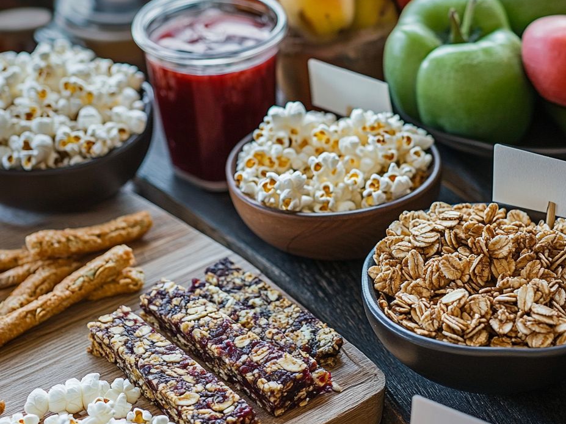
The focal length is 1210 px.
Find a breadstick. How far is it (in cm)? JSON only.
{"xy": [88, 237], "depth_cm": 66.8}
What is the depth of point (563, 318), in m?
0.536
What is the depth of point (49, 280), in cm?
65.0
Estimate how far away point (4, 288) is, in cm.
65.7
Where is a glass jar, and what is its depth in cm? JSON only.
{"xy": [210, 71], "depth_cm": 69.9}
